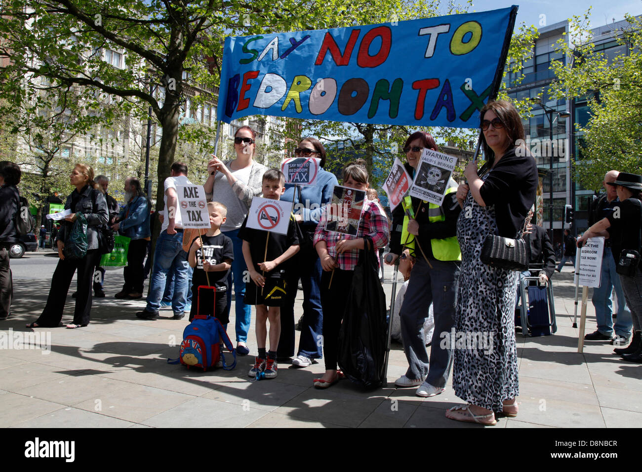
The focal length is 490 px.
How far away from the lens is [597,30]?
156 feet

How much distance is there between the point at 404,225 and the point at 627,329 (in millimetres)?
4068

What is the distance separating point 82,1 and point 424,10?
54.9ft

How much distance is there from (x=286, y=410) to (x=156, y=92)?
1157cm

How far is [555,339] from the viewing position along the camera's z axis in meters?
6.51

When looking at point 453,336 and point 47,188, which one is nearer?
point 453,336

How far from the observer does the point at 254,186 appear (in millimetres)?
5098

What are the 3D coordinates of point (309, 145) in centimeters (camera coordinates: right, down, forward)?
(-11, -89, 484)

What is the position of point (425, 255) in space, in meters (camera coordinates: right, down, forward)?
(0.85, 0.16, 3.98)

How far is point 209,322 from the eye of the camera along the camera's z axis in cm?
456

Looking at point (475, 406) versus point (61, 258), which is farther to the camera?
point (61, 258)

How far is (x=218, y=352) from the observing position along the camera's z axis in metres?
4.52

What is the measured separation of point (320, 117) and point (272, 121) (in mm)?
20548

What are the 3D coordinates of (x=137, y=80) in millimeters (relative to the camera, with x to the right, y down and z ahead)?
(-4450, -3767, 11938)

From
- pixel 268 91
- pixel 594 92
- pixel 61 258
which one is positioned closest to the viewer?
pixel 268 91

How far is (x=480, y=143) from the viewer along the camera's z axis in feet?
12.1

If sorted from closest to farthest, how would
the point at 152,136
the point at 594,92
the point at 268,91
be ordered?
the point at 268,91 → the point at 594,92 → the point at 152,136

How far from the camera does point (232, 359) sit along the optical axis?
491cm

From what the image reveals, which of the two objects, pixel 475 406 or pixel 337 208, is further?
pixel 337 208

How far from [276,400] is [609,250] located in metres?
5.22

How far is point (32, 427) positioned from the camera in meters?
3.05

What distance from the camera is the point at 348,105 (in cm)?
475

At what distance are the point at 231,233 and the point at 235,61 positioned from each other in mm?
1849
